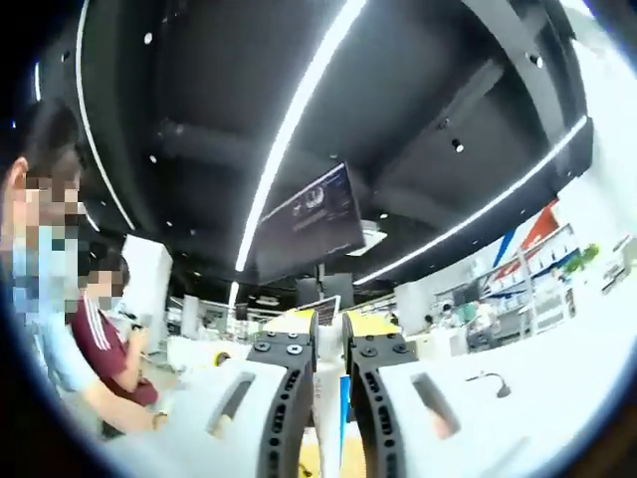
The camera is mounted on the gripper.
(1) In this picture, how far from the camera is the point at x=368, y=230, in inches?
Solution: 145.4 in
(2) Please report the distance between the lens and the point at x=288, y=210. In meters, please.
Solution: 0.995 m
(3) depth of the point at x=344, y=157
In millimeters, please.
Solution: 2821 mm
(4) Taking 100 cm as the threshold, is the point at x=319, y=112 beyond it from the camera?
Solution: yes
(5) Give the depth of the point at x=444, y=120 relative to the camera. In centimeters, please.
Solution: 212.8 cm
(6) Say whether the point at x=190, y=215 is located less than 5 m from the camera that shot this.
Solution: yes
